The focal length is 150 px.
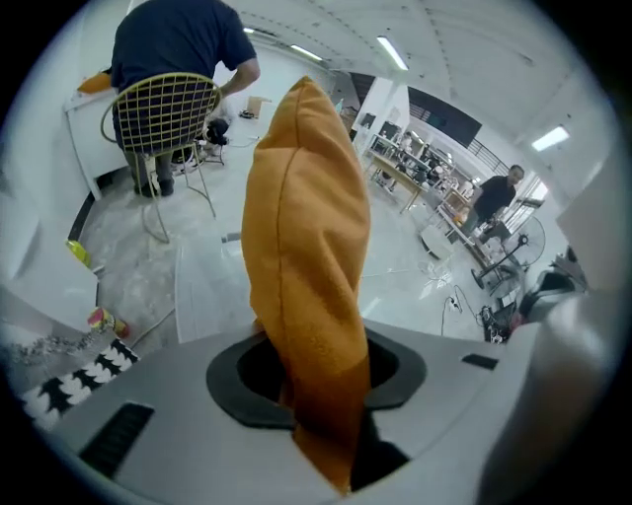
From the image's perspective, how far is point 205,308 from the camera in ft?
1.636

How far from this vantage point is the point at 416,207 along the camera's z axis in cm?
243.0

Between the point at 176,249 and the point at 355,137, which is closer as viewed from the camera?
the point at 176,249

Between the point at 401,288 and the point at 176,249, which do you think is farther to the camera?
the point at 401,288

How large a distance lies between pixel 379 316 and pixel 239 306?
2.390 feet

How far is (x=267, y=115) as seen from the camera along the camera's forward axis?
110.04 inches

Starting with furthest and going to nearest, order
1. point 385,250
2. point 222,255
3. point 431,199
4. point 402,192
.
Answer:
point 431,199 → point 402,192 → point 385,250 → point 222,255

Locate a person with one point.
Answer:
(177, 48)

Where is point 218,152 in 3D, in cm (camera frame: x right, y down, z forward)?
(-105.0, -103.5, 130.1)

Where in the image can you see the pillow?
(306, 247)

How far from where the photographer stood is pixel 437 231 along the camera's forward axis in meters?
1.477

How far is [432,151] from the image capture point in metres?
3.384

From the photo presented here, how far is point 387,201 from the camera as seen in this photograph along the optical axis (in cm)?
199.0

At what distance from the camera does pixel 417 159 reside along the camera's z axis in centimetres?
305.8

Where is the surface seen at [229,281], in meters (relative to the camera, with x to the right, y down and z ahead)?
(-0.380, 0.156, 0.603)

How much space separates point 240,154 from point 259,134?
1.269 m

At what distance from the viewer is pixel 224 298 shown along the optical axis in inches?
21.78

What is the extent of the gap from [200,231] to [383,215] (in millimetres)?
1721

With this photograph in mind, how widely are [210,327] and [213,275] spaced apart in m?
0.230
